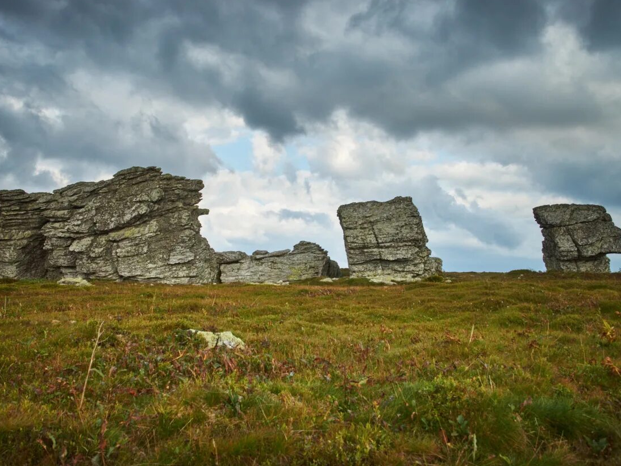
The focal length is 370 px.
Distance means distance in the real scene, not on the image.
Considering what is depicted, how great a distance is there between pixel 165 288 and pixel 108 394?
29.0 metres

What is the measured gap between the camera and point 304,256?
5870 centimetres

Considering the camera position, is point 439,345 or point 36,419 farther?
point 439,345

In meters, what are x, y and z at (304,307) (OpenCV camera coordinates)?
(-0.40, 4.40, 21.90)

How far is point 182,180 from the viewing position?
55586mm

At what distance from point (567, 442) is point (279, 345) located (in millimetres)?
7637

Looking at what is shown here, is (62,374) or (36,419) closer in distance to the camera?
(36,419)

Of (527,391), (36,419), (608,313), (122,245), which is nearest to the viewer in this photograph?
(36,419)

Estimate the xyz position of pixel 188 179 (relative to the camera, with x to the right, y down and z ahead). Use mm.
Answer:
(-18743, -8080, 55967)

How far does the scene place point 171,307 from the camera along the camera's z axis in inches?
747

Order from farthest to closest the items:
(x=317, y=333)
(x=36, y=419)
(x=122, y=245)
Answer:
(x=122, y=245)
(x=317, y=333)
(x=36, y=419)

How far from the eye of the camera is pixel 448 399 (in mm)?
5892

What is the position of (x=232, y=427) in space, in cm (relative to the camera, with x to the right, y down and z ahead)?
(-106, 261, 491)

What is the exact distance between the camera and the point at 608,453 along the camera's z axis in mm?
4799

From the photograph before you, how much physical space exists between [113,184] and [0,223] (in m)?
17.7

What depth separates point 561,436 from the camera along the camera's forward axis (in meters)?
5.28

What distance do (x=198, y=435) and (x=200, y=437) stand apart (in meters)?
0.09

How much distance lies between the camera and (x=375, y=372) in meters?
8.43

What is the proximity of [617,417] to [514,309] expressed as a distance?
1458cm

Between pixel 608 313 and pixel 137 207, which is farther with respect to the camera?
pixel 137 207

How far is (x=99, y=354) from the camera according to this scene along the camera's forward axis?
8848mm

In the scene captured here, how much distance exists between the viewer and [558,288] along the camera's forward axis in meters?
26.9

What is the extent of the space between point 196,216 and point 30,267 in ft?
85.5
